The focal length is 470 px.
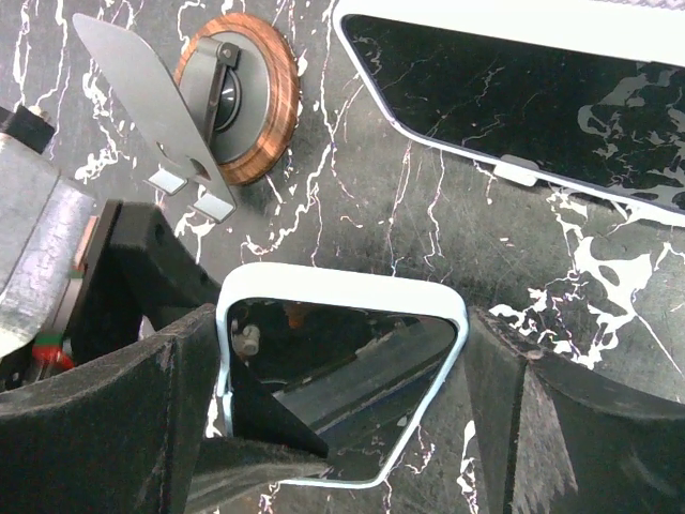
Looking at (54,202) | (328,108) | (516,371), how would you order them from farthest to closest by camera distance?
(328,108) → (54,202) → (516,371)

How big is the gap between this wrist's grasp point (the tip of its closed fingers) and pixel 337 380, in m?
0.022

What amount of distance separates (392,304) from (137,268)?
0.094 meters

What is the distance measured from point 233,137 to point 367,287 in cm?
16.2

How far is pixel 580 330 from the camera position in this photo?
18.3cm

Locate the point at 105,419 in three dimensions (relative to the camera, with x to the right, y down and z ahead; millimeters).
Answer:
(-39, 27, 78)

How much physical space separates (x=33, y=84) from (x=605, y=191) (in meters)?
0.423

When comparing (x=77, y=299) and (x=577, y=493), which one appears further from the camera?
(x=77, y=299)

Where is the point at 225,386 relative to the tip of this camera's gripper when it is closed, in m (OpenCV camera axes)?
(-0.039, 0.024, 0.006)

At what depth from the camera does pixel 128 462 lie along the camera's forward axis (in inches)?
3.37

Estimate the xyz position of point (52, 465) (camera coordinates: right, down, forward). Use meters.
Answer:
(-0.040, 0.029, 0.065)

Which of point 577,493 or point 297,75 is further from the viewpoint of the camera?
point 297,75

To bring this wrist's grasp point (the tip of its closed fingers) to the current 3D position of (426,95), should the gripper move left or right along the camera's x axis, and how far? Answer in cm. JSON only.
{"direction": "right", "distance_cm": 2.8}

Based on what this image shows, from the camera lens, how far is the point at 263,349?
14.5 cm

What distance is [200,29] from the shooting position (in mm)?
272

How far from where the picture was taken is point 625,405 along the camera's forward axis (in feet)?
0.216

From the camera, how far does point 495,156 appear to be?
0.558 feet

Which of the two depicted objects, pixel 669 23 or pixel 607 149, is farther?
pixel 607 149

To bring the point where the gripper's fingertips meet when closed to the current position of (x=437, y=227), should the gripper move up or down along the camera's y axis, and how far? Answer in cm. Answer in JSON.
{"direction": "up", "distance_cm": 3.3}

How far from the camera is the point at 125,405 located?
0.085 meters

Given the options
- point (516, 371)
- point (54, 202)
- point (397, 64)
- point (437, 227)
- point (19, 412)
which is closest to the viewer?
point (19, 412)

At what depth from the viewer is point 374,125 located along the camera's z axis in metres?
0.225

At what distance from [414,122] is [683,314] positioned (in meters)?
0.123

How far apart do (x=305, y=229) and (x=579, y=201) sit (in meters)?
0.135

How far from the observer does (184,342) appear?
4.42 inches

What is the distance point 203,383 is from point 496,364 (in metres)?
0.076

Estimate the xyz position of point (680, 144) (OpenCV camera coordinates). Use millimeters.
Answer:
(84, -28, 111)
